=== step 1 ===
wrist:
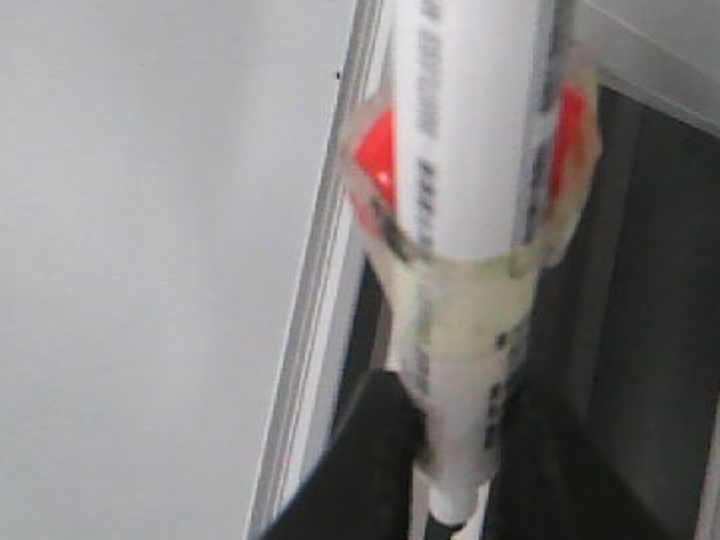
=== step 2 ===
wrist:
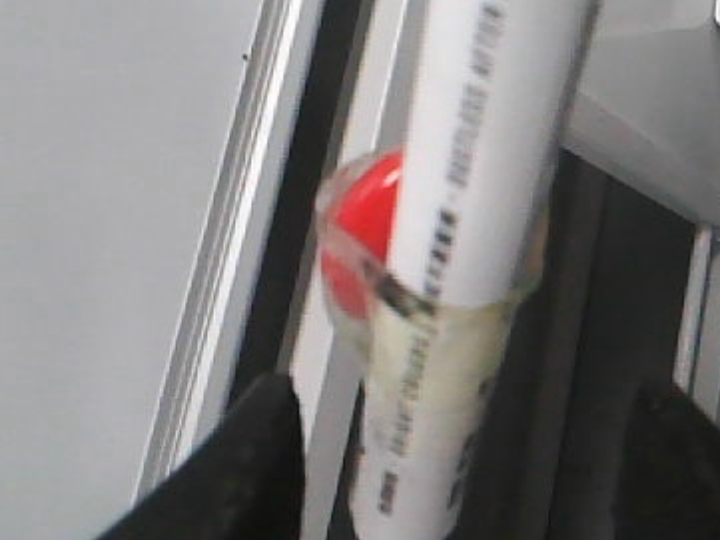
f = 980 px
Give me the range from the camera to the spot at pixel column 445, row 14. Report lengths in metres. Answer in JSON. {"result_m": 0.082}
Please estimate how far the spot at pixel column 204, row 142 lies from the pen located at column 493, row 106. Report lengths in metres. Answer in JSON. {"result_m": 0.185}
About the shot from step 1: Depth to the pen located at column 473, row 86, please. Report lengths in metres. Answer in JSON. {"result_m": 0.079}
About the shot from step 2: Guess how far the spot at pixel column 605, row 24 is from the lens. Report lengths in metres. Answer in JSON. {"result_m": 0.439}
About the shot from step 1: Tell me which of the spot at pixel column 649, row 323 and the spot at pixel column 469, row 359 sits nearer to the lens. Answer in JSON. {"result": "spot at pixel column 469, row 359"}
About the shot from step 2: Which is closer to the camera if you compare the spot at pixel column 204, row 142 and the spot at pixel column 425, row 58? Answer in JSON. {"result": "spot at pixel column 425, row 58"}
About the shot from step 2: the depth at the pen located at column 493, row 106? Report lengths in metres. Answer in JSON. {"result_m": 0.085}
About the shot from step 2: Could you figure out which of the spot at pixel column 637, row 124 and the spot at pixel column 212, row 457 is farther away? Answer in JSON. {"result": "spot at pixel column 637, row 124"}
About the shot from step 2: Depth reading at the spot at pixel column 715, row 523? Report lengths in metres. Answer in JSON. {"result_m": 0.083}
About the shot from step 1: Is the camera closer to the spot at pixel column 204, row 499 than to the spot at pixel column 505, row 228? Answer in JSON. {"result": false}
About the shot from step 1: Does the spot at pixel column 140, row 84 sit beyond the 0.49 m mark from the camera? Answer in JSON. {"result": false}
